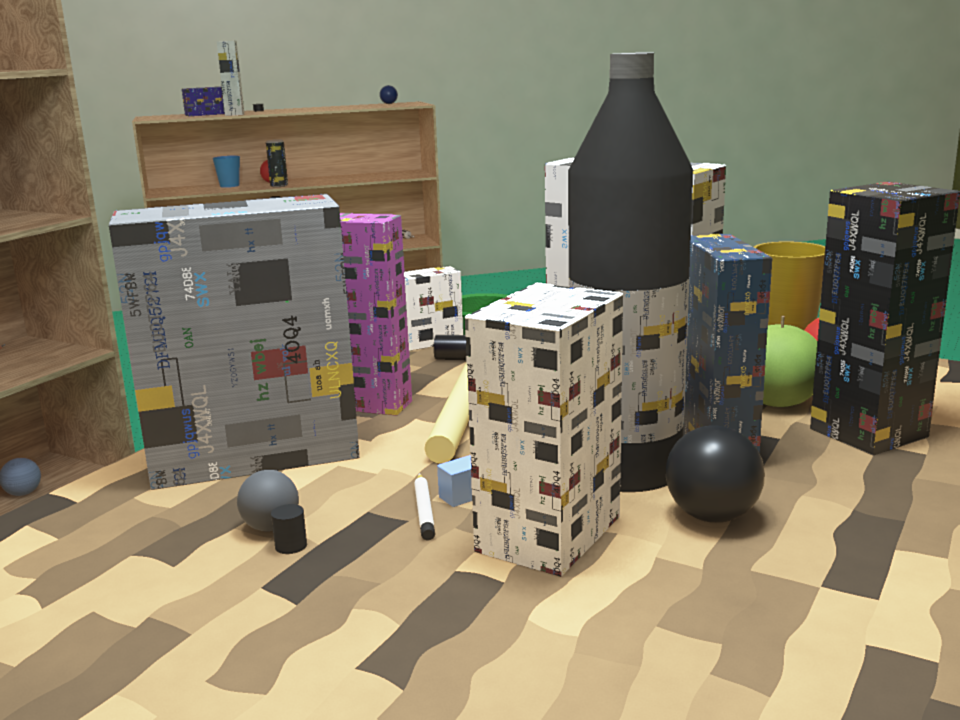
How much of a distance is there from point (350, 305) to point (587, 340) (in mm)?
322

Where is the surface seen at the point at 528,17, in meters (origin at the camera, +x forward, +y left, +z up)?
(4.132, -0.210, 1.483)

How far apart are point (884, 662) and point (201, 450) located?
500 mm

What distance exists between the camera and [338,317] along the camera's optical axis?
0.744 m

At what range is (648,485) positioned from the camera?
71.1cm

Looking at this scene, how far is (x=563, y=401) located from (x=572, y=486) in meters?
0.062

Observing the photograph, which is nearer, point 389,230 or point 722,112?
point 389,230

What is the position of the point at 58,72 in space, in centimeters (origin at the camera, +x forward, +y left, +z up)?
(160.3, 70.8, 48.3)

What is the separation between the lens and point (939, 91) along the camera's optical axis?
481.7 cm

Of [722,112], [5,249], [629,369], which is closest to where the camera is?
[629,369]

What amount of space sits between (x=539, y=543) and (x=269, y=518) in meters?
0.188

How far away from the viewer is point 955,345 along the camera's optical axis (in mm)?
3230

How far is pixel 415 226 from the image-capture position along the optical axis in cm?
314.8

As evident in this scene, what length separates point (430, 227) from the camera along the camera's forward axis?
3074 mm

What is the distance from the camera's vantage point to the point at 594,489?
62.9cm

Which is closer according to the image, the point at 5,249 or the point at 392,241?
the point at 392,241

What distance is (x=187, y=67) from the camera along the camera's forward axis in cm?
381.4

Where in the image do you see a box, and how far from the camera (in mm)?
[237,336], 725 mm
